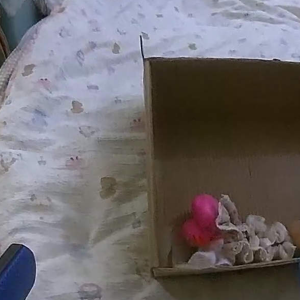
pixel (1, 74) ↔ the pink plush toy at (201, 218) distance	16 in.
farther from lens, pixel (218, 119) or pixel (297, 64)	Pixel (218, 119).
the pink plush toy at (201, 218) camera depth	11 in.
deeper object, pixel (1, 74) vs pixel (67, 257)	Pixel (1, 74).
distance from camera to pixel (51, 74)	18 in.
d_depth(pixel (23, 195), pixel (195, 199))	2 in.
